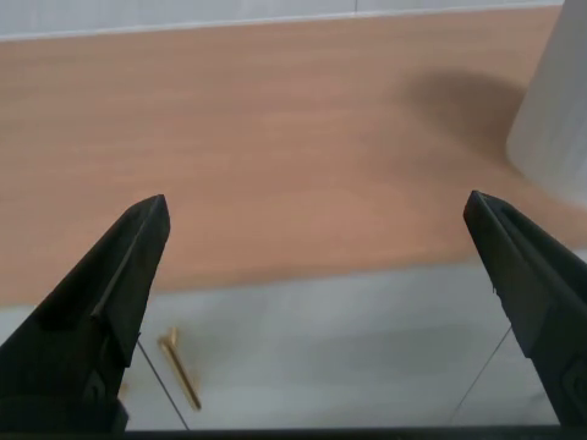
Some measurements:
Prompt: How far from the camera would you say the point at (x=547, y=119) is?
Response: 336 millimetres

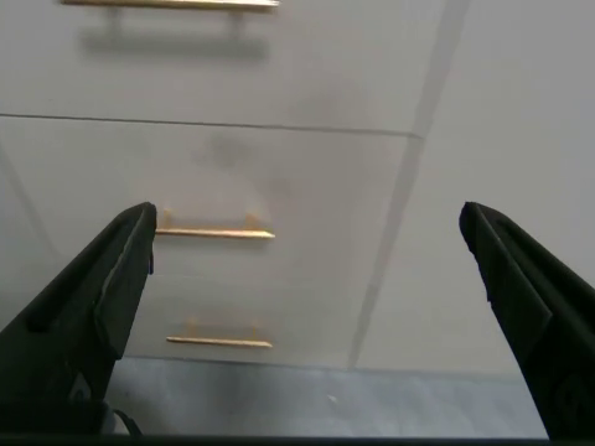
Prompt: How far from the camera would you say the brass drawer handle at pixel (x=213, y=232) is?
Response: 462 millimetres

